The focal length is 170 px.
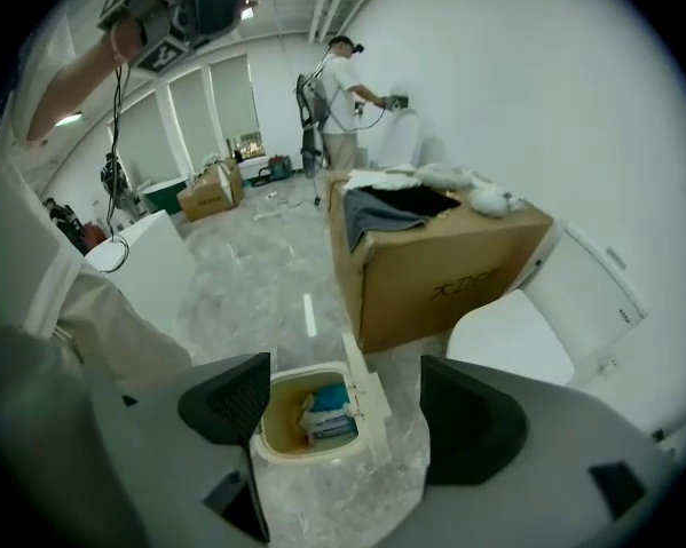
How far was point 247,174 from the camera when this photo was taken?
8.786 feet

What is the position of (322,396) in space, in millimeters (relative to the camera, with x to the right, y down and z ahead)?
(-71, 427, 529)

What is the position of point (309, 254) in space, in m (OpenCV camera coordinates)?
(-0.248, -0.145, 1.272)

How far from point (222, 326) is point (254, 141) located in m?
3.244

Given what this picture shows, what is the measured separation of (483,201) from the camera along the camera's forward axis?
0.397m

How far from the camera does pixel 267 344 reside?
0.805 m

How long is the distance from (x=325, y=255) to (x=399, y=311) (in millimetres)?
842

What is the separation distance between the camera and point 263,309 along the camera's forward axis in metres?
0.948

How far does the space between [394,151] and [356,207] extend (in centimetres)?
108.0

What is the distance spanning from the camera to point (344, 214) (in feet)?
1.468

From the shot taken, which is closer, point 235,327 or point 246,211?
point 235,327

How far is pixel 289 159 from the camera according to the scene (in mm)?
2699

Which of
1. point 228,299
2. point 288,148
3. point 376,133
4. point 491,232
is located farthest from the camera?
point 288,148

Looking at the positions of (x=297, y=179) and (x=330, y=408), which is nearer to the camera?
(x=330, y=408)

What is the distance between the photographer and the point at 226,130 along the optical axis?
7.035 feet

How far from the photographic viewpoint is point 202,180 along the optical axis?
1624 mm

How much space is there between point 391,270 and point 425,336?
0.606m
